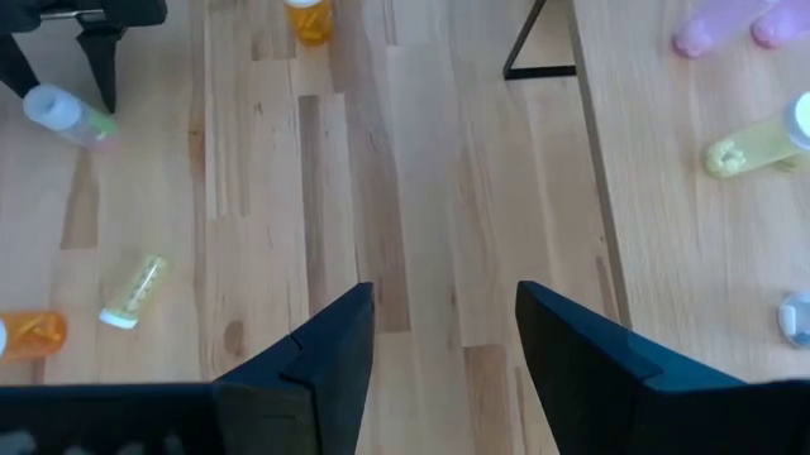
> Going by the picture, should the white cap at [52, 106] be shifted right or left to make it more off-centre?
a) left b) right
a)
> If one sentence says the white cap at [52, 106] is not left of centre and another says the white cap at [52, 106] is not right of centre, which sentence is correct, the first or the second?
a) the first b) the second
b)
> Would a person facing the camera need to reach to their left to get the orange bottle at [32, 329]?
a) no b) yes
a)
